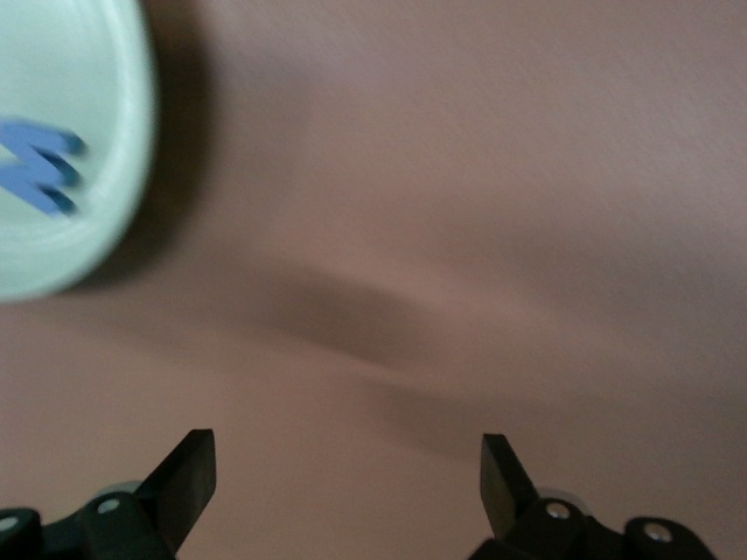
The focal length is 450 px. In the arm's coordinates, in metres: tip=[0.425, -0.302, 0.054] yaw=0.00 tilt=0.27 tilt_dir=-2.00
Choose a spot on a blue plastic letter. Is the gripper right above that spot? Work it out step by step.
Blue plastic letter: pixel (41, 169)
Going straight down, the gripper lands at: (370, 370)
Offset right in the image: about -0.138 m
Offset up in the image: about 0.098 m
Image right, in the arm's axes = (cos(yaw), sin(yaw)) = (cos(0.00), sin(0.00)) = (1.000, 0.000)
Image up, in the arm's axes = (-sin(yaw), cos(yaw)) = (0.000, 1.000)
Move = offset right * image right + offset up * image up = -0.138 * (1.000, 0.000) + 0.098 * (0.000, 1.000) = (-0.138, 0.098) m
New position = tip + move = (0.425, -0.302) + (-0.138, 0.098) = (0.287, -0.204) m
Distance to move = sqrt((-0.138)^2 + 0.098^2) = 0.169 m
Lined up (within 0.02 m)? 0.169 >= 0.02, so no
